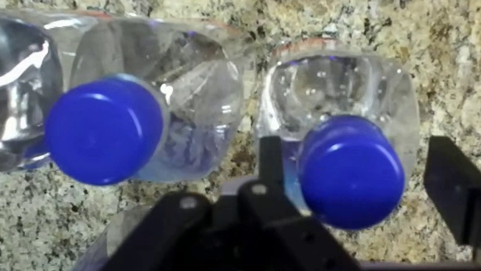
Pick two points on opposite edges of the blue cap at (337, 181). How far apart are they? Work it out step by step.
True size ≈ 2.8 cm
Opposite edges: (305, 201), (392, 147)
Apparent size = √((392 − 305)² + (201 − 147)²) = 102 px
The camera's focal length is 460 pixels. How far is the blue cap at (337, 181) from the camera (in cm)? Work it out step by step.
Distance from the camera = focal length × true size ÷ apparent size = 460 × 2.8 ÷ 102 = 12.6 cm
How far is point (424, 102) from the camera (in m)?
0.304
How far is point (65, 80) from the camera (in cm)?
17.2
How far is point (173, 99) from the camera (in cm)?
15.6
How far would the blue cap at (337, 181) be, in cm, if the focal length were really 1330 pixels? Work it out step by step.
Distance from the camera = focal length × true size ÷ apparent size = 1330 × 2.8 ÷ 102 = 36.5 cm
